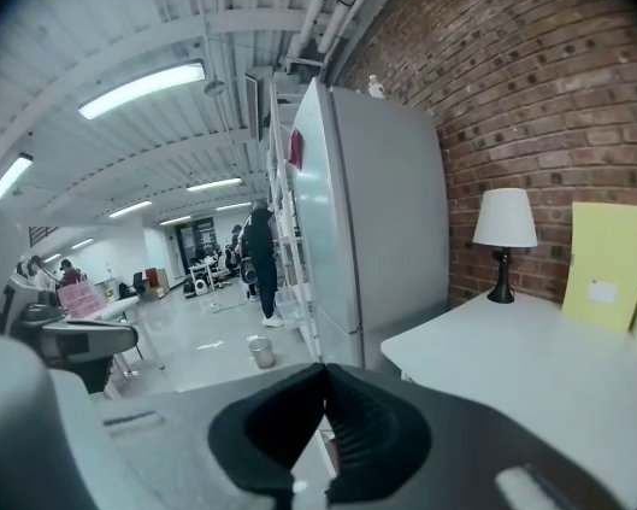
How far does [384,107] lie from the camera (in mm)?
544

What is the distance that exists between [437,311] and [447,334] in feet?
1.338

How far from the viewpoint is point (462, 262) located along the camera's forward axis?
687mm

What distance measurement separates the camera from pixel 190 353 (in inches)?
66.53

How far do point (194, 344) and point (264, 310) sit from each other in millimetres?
1037

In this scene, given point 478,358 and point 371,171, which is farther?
point 371,171

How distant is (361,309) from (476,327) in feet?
1.117

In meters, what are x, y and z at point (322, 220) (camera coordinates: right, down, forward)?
(0.012, -0.118, 0.612)

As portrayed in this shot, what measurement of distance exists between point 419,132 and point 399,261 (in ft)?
1.740

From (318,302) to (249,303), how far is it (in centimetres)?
256.5

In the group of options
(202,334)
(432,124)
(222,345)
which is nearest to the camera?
(432,124)

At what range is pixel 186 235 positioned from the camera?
3.989 m

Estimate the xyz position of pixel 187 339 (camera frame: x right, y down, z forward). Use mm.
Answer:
(-1796, 1099, 2021)

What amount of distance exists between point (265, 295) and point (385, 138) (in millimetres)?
1963

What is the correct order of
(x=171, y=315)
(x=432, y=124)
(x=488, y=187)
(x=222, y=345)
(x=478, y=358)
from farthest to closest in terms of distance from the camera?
1. (x=171, y=315)
2. (x=222, y=345)
3. (x=432, y=124)
4. (x=488, y=187)
5. (x=478, y=358)

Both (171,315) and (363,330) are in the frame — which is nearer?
(363,330)

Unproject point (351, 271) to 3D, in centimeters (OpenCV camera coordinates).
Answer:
(9.8, 5.0, 53.8)

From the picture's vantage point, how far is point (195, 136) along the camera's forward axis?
2.309 m

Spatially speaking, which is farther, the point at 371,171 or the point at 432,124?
the point at 432,124

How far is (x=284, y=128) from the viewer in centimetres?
96.4

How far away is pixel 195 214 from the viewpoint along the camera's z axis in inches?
157.12

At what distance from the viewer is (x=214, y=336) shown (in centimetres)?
202.7

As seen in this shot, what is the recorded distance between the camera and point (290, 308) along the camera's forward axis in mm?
1671
